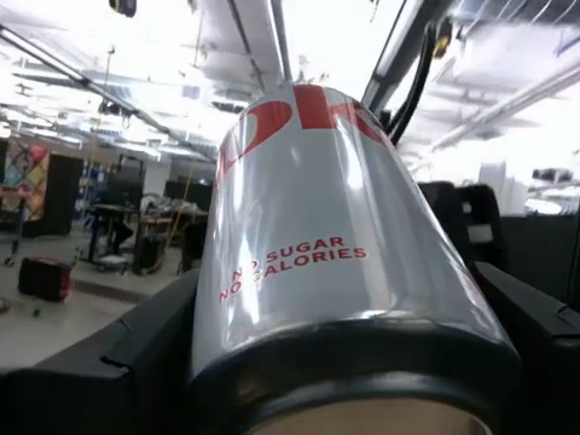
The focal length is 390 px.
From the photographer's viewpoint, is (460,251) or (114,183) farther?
(114,183)

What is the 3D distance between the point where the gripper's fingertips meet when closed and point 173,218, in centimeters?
585.0

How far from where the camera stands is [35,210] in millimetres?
5039

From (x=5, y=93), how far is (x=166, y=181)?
2348mm

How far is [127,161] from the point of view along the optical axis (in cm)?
559.0

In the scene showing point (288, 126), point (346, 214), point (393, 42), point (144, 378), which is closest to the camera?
point (144, 378)

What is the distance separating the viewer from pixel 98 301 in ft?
14.390

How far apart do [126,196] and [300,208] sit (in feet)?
19.776

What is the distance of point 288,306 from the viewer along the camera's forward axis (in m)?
0.062

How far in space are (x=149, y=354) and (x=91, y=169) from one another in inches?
240.86

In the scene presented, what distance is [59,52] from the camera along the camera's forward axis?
470.8 cm

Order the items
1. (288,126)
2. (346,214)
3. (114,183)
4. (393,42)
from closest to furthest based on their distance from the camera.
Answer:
(346,214), (288,126), (393,42), (114,183)

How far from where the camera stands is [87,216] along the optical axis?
5.478 m

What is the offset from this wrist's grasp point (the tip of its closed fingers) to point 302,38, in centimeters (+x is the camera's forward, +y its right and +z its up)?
(361.0, 11.1, 172.2)

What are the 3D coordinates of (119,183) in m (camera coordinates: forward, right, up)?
(5.574, -2.472, 0.496)

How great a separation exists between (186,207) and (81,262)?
1729mm

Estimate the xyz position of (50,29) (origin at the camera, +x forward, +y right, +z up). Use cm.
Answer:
(415.9, -261.1, 204.5)

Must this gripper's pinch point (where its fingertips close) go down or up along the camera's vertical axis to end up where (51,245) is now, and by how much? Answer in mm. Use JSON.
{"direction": "down", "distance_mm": 381}

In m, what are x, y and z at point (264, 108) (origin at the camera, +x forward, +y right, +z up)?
(0.114, -0.008, 0.032)

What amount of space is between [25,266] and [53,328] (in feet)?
3.765

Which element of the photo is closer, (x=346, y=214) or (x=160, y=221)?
(x=346, y=214)

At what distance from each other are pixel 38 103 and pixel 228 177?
6.320 m

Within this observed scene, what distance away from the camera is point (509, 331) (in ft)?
0.246

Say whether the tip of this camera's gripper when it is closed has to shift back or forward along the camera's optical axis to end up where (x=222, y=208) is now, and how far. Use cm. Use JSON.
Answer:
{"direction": "back", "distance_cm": 1.8}

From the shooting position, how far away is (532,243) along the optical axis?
359.6 cm

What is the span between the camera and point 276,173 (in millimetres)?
89

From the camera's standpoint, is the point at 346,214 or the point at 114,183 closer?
the point at 346,214
